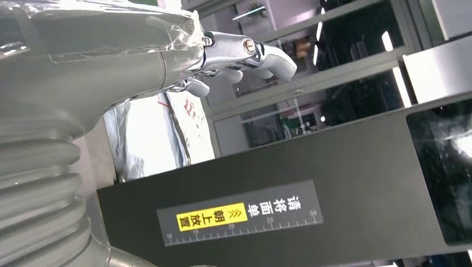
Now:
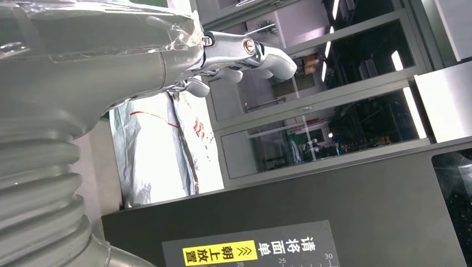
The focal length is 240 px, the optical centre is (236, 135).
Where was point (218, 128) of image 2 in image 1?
[210, 113]
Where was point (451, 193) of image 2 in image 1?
[422, 148]
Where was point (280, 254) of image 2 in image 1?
[268, 214]
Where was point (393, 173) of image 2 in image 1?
[372, 133]
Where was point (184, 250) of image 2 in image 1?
[178, 216]
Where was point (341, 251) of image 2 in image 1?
[324, 208]
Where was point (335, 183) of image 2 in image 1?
[318, 145]
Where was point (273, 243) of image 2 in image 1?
[261, 204]
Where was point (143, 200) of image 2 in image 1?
[136, 175]
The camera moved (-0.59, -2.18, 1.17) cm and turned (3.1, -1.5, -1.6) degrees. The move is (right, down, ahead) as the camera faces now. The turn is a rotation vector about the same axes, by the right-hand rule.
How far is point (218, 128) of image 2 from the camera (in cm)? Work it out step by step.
Match in image 1: (210, 113)
Lens distortion: small
With the camera's turn undone = (210, 113) rotated by (-3.1, 1.5, 1.6) degrees = (217, 125)
Parallax in y = 125 − 128 = -3 px, too small to triangulate
Depth ≈ 265.2 cm
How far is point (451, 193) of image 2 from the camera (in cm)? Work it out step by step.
Match in image 1: (422, 148)
Lens distortion: small
With the camera's turn undone = (422, 148) rotated by (-3.1, 1.5, 1.6) degrees = (433, 167)
Parallax in y = 167 − 193 = -26 px
Pixels from centre = 167 − 135 = 32 px
Depth = (focal length × move down − pixels from centre × move ahead) / parallax = (240 × (-2.18) − 32 × 1.17) / (-26) = (-523.2 − 37.44) / (-26) = -560.64 / (-26) = 21.6 cm
